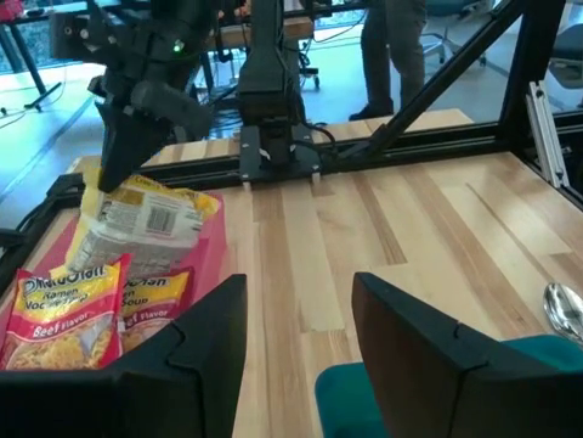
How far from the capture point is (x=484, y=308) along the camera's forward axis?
15.45 inches

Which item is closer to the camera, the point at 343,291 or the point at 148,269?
the point at 148,269

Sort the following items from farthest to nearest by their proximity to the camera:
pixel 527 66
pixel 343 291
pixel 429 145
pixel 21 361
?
pixel 429 145
pixel 527 66
pixel 343 291
pixel 21 361

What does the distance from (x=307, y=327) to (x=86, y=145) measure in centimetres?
303.9

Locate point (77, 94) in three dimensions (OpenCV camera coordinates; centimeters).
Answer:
(-223.8, -129.9, 397.1)

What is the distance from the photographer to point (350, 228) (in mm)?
514

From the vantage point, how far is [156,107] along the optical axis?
0.272m

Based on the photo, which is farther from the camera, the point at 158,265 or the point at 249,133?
the point at 249,133

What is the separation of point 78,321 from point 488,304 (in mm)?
381

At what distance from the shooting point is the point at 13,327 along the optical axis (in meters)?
0.333

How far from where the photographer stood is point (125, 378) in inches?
1.34

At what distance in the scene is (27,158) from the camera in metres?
2.836

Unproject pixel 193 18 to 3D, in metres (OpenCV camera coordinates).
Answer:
(-0.080, -0.163, 0.317)

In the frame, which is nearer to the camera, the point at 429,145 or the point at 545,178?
the point at 545,178

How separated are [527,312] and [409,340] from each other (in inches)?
14.87

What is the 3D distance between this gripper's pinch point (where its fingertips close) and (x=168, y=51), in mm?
273

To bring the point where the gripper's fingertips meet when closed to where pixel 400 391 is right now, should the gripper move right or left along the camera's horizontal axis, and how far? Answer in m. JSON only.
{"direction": "right", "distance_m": 0.018}

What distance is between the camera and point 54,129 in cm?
325.3

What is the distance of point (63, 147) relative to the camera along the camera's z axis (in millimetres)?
2926

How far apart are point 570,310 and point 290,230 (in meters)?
0.303

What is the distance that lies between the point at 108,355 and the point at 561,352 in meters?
0.332

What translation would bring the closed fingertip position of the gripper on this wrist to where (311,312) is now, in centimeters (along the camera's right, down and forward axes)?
(1.6, 7.6, 29.6)

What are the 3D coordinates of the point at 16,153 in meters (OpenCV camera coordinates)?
(-2.150, -0.508, 2.938)

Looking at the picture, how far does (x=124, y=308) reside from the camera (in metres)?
0.358

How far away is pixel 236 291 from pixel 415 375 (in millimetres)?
42

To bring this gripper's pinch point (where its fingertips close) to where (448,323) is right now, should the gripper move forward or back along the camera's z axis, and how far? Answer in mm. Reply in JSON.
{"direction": "back", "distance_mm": 33}

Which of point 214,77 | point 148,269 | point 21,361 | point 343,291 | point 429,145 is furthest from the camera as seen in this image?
point 214,77
